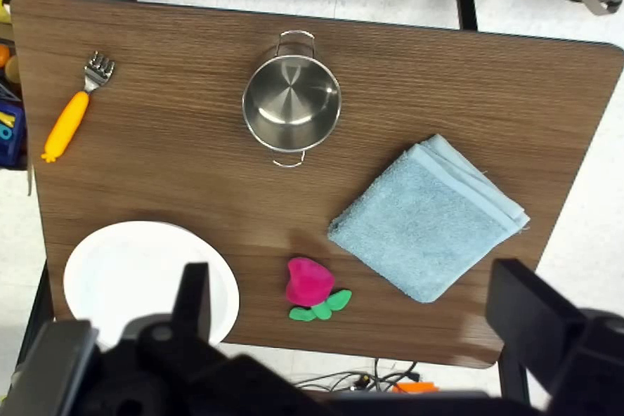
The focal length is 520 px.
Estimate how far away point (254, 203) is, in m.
0.62
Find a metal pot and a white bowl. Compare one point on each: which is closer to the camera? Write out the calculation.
Metal pot: pixel (291, 102), depth ≈ 54.7 cm
White bowl: pixel (128, 268), depth ≈ 66.1 cm
Compare the depths: 54.7 < 66.1
Closer: metal pot
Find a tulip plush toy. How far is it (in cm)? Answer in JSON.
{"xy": [310, 282], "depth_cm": 64.9}
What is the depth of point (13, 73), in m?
1.13
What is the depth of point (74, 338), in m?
0.11
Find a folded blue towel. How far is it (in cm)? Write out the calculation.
Position in the image: (431, 220)
Edge pixels: (378, 273), (481, 173)
Apparent size = sqrt((481 - 378)^2 + (273 - 173)^2) = 144 px
Actual size ≈ 16.6 cm
Distance = focal length * actual size / apparent size = 520 * 16.6 / 144 = 59.9 cm
